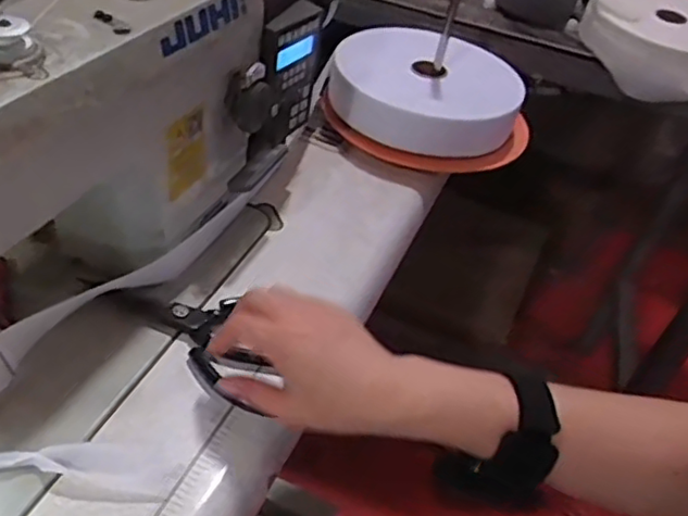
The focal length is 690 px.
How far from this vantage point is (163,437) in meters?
0.454

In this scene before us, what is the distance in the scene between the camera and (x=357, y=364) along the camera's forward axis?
1.405 ft

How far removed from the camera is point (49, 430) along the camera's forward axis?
45.1cm

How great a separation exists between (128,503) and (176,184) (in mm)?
229

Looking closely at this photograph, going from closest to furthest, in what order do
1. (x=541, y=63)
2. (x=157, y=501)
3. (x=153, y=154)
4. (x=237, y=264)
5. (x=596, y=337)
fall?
1. (x=157, y=501)
2. (x=153, y=154)
3. (x=237, y=264)
4. (x=541, y=63)
5. (x=596, y=337)

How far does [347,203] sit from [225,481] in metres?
0.334

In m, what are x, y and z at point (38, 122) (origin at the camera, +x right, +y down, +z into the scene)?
(-0.162, -0.072, 0.360)

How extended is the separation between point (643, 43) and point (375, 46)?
0.305m

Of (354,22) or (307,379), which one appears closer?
(307,379)

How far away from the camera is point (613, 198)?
1.684 meters

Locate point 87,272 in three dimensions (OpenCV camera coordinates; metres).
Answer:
(-0.209, 0.012, 0.552)

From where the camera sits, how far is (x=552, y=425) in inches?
16.58

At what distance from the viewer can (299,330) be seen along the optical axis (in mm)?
429

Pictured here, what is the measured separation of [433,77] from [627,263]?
108.5 cm

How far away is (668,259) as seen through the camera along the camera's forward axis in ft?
5.660

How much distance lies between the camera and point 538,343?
1694 millimetres

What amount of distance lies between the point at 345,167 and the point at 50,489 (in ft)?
1.447

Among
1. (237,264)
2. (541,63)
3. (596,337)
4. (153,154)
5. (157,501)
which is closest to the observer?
(157,501)

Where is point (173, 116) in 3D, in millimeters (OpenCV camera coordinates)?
(-118, -97, 474)

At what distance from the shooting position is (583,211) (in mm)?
1669

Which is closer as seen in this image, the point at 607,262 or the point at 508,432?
the point at 508,432

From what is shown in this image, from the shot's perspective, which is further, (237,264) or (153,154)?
(237,264)
